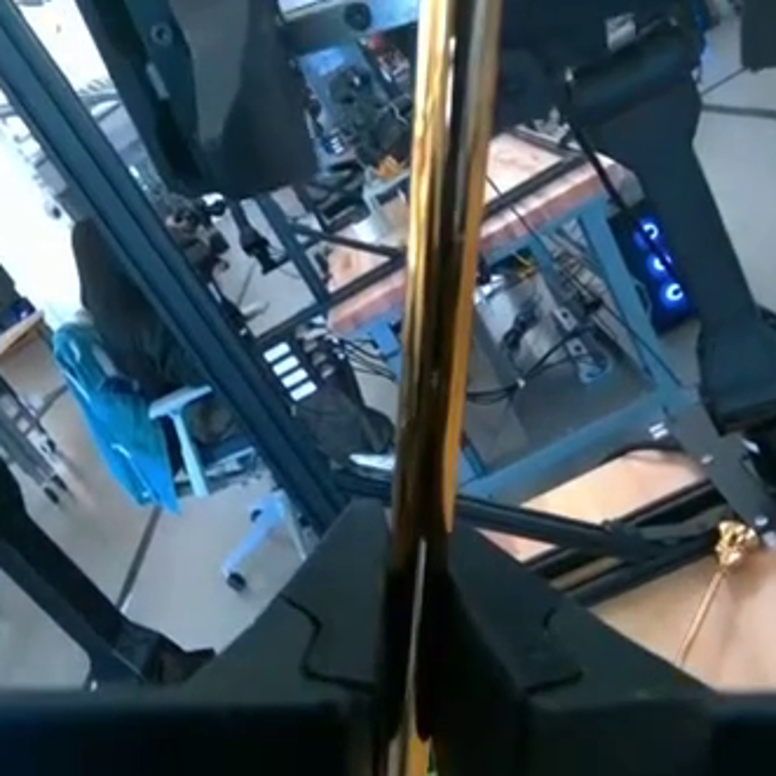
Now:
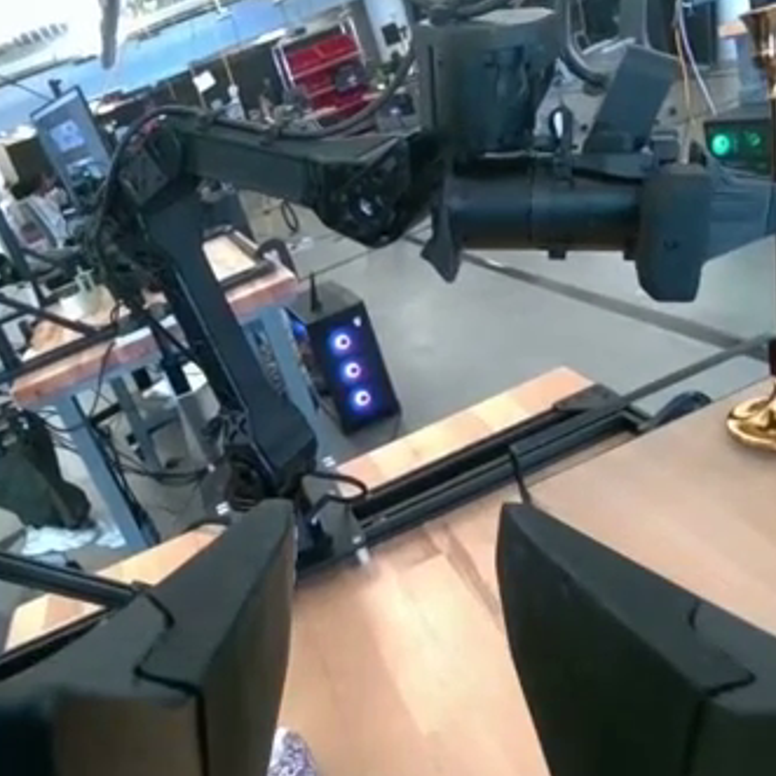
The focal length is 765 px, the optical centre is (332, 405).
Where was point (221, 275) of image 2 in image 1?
[518, 178]
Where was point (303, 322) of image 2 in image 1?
[606, 217]
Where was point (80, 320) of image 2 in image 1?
[378, 242]
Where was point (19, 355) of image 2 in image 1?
[326, 285]
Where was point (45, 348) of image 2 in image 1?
[351, 275]
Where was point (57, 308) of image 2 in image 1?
[351, 233]
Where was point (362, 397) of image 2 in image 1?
[674, 291]
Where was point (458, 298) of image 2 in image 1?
[766, 164]
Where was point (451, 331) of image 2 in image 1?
[764, 203]
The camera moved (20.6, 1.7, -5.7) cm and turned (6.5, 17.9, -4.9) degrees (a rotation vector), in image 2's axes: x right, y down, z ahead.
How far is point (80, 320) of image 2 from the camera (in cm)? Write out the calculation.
Match in image 1: (378, 242)
Lens distortion: small
With the camera's turn undone = (378, 242) rotated by (-6.5, -17.9, 4.9) degrees = (147, 322)
Disparity in x = 147 - 80 = 67 px
Pixels from centre = 147 - 332 = -185 px
Depth = (focal length × move right - pixels from centre × move ahead) / disparity = (765 × 20.6 - (-185) × (-5.7)) / 67 = (15759 - 1054.5) / 67 = 14704.5 / 67 = 219.5 cm
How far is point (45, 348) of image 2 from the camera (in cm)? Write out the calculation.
Match in image 1: (351, 275)
Lens distortion: small
With the camera's turn undone = (351, 275) rotated by (-6.5, -17.9, 4.9) degrees = (115, 352)
Disparity in x = 115 - 45 = 70 px
Pixels from centre = 115 - 332 = -217 px
Depth = (focal length × move right - pixels from centre × move ahead) / disparity = (765 × 20.6 - (-217) × (-5.7)) / 70 = (15759 - 1236.9) / 70 = 14522.1 / 70 = 207.5 cm
